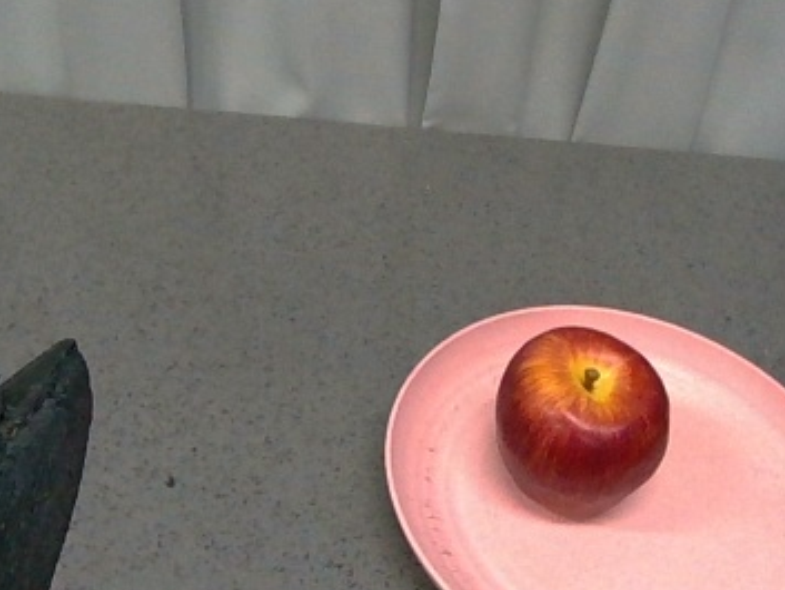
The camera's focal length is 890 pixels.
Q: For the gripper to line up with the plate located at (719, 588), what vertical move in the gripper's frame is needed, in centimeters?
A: 27.6 down
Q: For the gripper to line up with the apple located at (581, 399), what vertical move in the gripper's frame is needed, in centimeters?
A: 20.2 down
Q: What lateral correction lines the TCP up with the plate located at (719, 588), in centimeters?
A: 14.6 right
